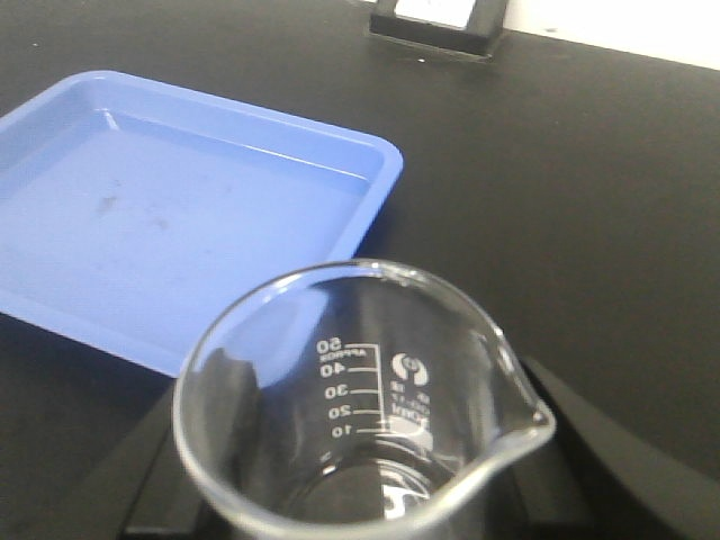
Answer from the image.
1. Kindly provide the distance between the point at 73,300 and the black worktop at 585,201. Report lengths in cm.
39.4
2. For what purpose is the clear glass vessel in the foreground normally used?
It is normally used for holding, mixing and pouring liquids, typically in a laboratory.
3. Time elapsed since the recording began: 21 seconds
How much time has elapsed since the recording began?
21 seconds
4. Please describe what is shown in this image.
The image shows a clear glass beaker in the foreground, with a shallow blue tray behind it on a dark surface and part of a black and white object at the top edge.
5. Farther one, the point at 361,320 or the black worktop at 585,201?
black worktop at 585,201
6. From the camera, how far is the point at 424,371 in cm?
11.9
7. Tell me if the point at 73,300 is beyond 15 cm from the camera.
yes
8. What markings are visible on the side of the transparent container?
It bears a white graduated scale numbered from 10 to 50, which appears mirrored.
